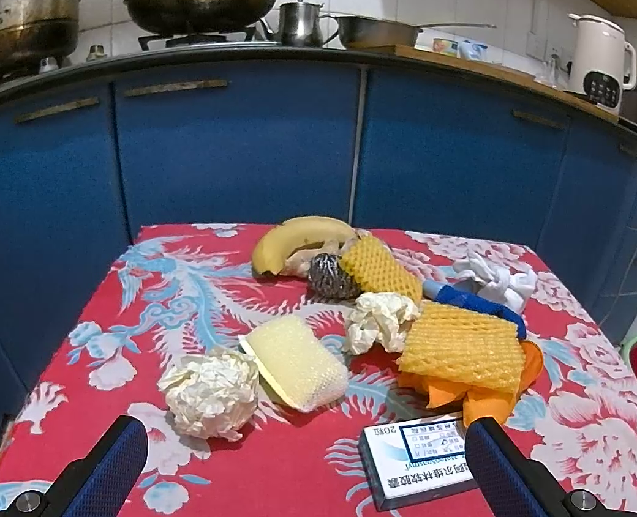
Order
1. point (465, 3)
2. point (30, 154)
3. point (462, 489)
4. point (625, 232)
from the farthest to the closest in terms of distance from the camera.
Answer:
point (465, 3) → point (625, 232) → point (30, 154) → point (462, 489)

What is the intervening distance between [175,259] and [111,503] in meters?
0.37

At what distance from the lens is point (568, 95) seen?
1.927 feet

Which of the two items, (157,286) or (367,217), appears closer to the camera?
(157,286)

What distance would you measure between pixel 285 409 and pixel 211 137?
442 mm

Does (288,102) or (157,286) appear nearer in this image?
(157,286)

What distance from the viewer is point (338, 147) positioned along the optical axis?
596 millimetres

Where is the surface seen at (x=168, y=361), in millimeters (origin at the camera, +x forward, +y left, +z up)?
(272, 118, -78)

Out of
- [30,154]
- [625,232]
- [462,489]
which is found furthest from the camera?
[625,232]

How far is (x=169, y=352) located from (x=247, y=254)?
6.95 inches

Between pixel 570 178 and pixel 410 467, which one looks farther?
pixel 570 178

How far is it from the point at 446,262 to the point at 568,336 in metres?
0.18

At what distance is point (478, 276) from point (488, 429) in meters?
0.28

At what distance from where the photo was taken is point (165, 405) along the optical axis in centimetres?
23.3

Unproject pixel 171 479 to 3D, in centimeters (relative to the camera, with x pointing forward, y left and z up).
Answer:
(18.2, 8.7, -12.8)

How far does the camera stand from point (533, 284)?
13.24 inches

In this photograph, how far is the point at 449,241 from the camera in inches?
20.03

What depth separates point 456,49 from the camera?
37.17 inches

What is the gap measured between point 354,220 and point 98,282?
1.563 ft

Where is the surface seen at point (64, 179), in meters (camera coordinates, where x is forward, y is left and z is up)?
(0.506, 0.407, 0.143)

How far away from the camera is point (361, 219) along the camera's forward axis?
2.183 feet

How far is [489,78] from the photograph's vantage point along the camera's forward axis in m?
0.56

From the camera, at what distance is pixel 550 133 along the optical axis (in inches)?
25.51
